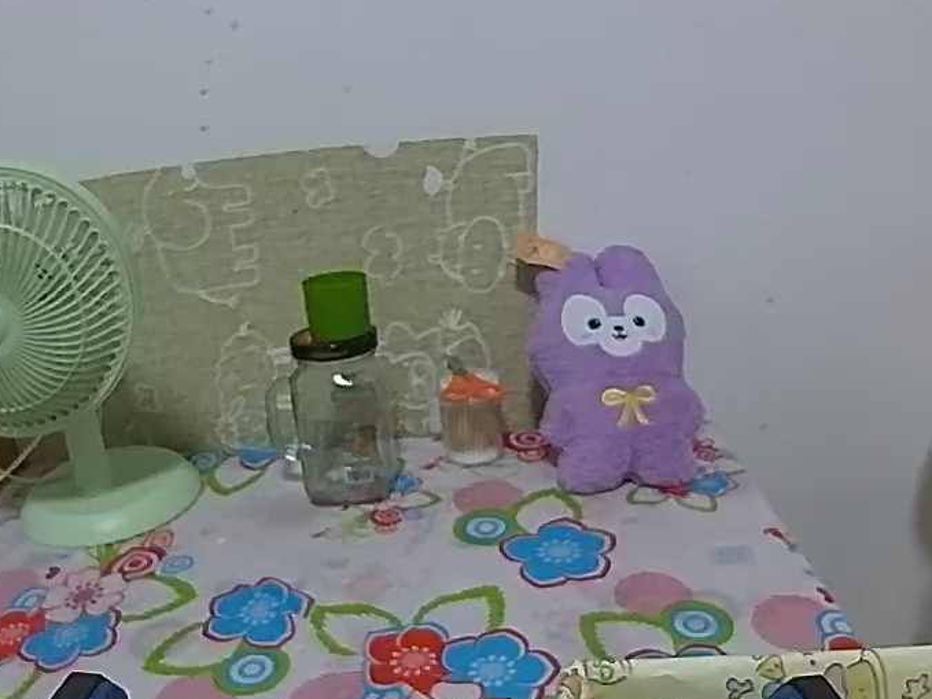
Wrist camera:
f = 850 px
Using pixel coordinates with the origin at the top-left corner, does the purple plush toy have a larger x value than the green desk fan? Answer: yes
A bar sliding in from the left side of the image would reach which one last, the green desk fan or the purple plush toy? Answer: the purple plush toy
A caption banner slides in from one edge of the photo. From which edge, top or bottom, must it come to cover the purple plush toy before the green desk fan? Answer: bottom
